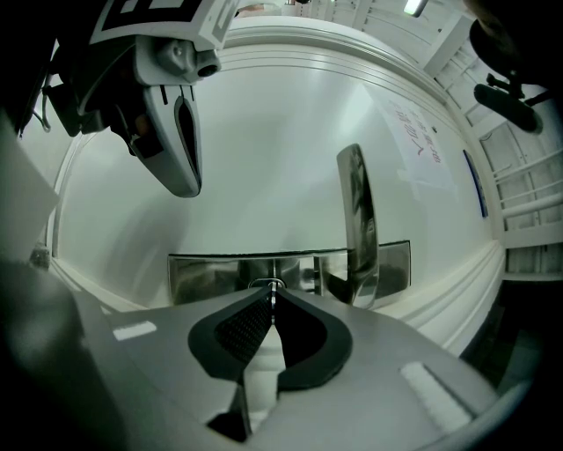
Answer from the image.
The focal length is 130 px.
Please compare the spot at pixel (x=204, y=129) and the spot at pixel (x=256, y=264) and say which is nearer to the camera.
The spot at pixel (x=256, y=264)
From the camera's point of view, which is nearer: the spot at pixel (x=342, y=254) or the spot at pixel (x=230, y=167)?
The spot at pixel (x=342, y=254)
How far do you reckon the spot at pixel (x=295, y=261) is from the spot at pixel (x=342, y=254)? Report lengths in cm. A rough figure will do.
About 5 cm
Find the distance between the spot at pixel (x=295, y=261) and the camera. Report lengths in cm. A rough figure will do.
About 14 cm
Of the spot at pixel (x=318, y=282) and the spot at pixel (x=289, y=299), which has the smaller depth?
The spot at pixel (x=289, y=299)
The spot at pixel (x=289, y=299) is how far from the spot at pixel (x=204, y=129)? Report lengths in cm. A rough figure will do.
About 26 cm
